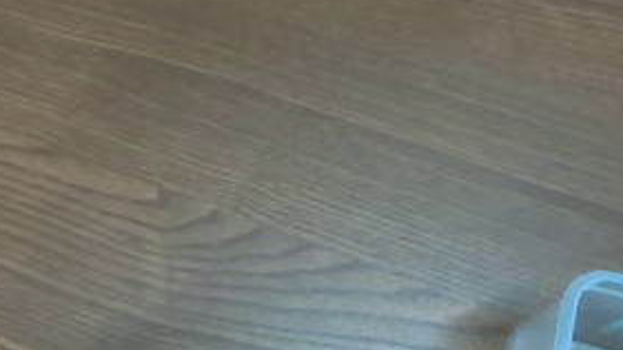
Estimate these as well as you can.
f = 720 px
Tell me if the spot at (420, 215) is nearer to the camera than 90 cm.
yes
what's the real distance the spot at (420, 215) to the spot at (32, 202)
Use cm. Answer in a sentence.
The actual distance between the spot at (420, 215) and the spot at (32, 202) is close to 24.9 cm.
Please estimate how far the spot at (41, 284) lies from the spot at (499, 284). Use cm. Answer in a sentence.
Going straight from the spot at (41, 284) to the spot at (499, 284) covers 28.6 cm.
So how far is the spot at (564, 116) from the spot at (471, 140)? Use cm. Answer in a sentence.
The distance separating the spot at (564, 116) and the spot at (471, 140) is roughly 6.8 cm.
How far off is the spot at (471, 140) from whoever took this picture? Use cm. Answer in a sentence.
Along the camera's viewing axis, the spot at (471, 140) is 49.9 cm out.
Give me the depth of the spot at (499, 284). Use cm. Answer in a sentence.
The distance from the camera to the spot at (499, 284) is 46.6 cm.
